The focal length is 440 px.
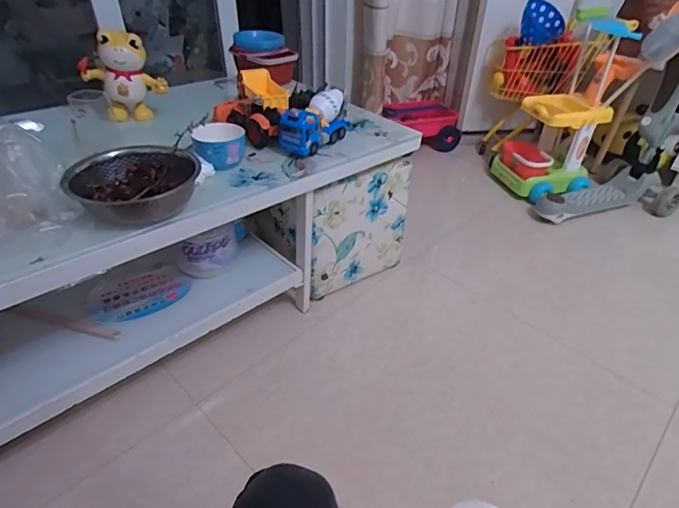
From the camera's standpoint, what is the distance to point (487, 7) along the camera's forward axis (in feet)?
6.279

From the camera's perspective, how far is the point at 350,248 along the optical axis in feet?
4.079

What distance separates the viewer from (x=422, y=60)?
7.118 feet

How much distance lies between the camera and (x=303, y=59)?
2.117 meters

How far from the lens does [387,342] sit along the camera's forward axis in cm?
116.7

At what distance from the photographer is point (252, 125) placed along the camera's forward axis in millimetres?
1023

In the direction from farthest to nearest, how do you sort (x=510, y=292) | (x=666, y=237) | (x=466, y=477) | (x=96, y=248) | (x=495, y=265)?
1. (x=666, y=237)
2. (x=495, y=265)
3. (x=510, y=292)
4. (x=466, y=477)
5. (x=96, y=248)

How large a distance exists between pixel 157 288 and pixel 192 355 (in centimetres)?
18.3

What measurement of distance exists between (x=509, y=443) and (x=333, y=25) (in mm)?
1772

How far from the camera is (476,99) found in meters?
2.127

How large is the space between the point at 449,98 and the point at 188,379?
1915 mm

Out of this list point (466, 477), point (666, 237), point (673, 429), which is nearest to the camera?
point (466, 477)

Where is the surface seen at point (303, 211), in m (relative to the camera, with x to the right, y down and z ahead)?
(-0.082, -0.099, 1.045)

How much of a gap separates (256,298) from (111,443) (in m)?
0.421

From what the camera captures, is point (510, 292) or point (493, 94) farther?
point (493, 94)

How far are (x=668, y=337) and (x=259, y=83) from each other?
134.4 cm

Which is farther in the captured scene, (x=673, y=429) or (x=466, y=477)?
(x=673, y=429)

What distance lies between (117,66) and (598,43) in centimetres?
175.9

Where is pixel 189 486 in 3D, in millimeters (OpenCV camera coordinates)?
(-283, 442, 836)

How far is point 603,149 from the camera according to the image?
202.7cm

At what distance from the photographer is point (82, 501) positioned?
2.714 ft

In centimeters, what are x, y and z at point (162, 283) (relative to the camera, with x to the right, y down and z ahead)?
(-42.4, 7.3, 108.6)

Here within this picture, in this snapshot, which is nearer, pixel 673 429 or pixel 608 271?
pixel 673 429
